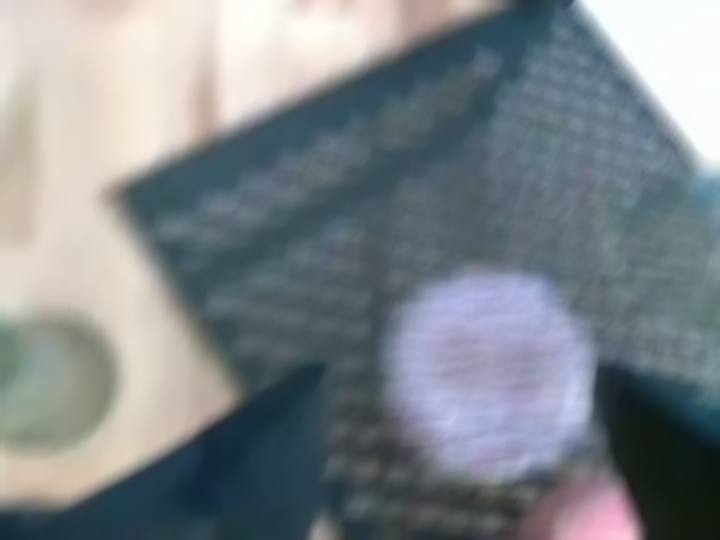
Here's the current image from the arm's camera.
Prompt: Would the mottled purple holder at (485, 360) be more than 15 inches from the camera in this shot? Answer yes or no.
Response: No

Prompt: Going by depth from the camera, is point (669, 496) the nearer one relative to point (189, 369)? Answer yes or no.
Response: Yes

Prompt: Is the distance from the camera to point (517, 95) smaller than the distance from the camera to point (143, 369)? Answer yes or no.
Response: Yes

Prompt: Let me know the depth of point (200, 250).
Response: The camera is 7.7 inches from point (200, 250).

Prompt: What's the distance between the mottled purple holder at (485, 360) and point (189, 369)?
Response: roughly 8.0 inches

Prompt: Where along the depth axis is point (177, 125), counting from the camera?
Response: Roughly 13.9 inches from the viewpoint.

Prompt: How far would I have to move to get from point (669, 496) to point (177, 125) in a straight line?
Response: Roughly 13.2 inches.

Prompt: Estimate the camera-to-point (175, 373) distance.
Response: 12.5 inches.

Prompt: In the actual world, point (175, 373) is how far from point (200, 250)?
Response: My estimate is 5.6 inches.

